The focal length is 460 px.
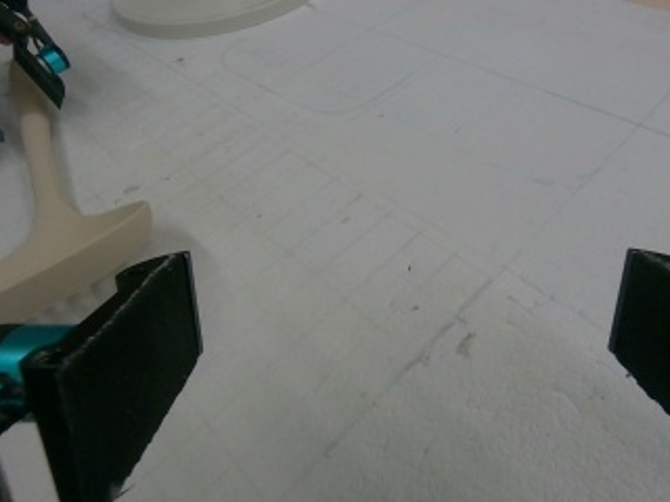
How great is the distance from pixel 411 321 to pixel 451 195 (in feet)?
0.235

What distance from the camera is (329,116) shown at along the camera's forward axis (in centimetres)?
27.3

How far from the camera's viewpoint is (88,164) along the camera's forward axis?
0.915 ft

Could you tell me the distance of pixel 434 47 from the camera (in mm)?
308

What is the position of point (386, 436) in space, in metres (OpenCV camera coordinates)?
(0.017, 0.061, 0.150)

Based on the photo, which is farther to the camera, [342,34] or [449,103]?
[342,34]

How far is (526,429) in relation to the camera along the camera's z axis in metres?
0.143

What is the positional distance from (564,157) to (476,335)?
0.112 m

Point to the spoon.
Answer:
[47,252]

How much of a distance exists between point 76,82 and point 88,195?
14.7 centimetres

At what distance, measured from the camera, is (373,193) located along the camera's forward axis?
0.736 ft

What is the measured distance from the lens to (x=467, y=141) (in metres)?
0.239

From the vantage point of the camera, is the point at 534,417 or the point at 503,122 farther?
the point at 503,122

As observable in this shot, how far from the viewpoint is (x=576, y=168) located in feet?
0.701

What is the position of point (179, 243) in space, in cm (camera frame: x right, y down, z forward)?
(-7.5, -0.4, 22.3)

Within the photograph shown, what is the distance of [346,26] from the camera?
0.347m

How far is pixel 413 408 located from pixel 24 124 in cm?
30.4

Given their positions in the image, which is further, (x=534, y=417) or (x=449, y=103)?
(x=449, y=103)
